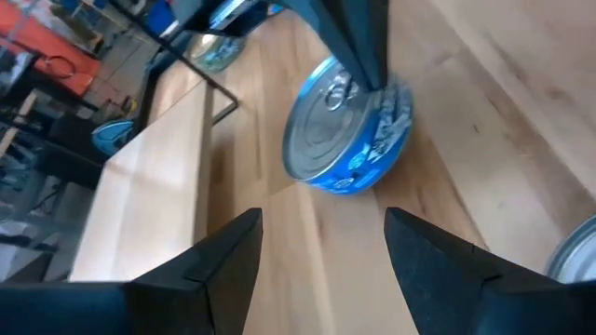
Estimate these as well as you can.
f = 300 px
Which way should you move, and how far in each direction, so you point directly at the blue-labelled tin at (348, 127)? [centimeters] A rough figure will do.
right 2, up 2
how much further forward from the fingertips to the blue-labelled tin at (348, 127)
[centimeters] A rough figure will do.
6
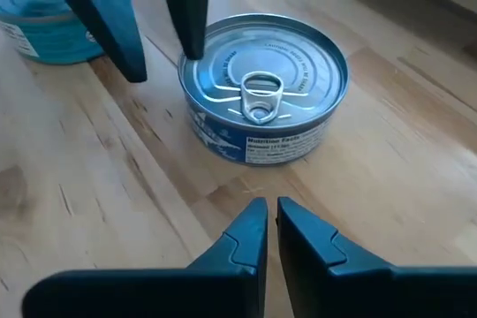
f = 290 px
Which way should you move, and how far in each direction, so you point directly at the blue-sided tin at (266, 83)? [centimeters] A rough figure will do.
left 0, up 4
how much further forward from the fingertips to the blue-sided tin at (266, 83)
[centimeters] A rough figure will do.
5
